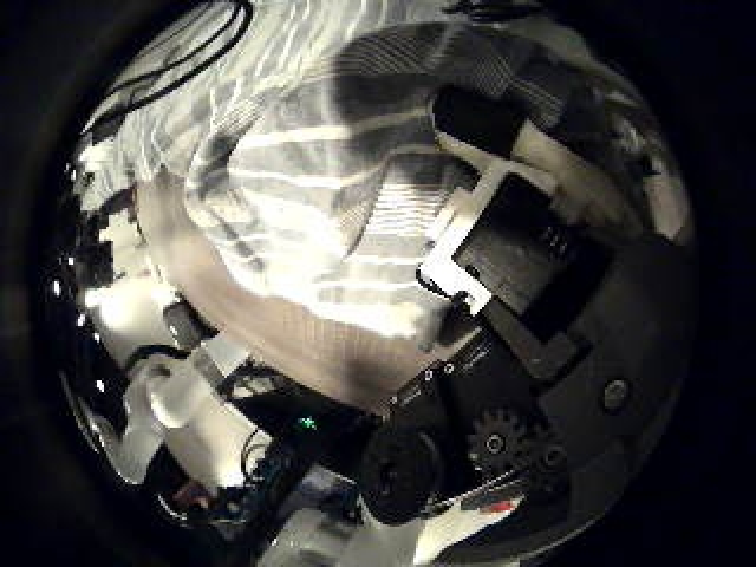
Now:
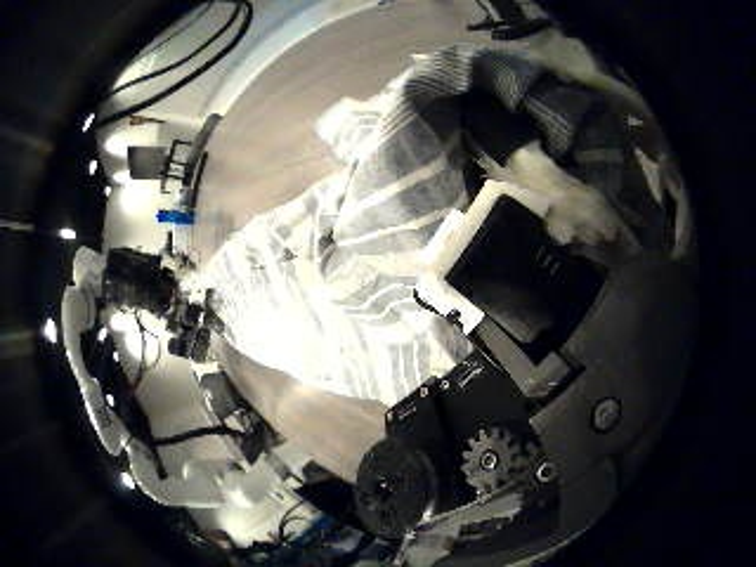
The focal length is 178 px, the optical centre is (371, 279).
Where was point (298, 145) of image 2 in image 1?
out of view
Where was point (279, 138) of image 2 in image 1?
out of view
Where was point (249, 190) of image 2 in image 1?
out of view
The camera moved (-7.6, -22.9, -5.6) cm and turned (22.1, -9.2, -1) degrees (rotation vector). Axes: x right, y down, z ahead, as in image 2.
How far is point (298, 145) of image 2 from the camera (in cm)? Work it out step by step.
In image 1: out of view, so can't triangulate
Depth by eye ≈ 21.6 cm
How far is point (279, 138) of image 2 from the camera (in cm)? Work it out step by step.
In image 1: out of view, so can't triangulate
Depth by eye ≈ 24.0 cm
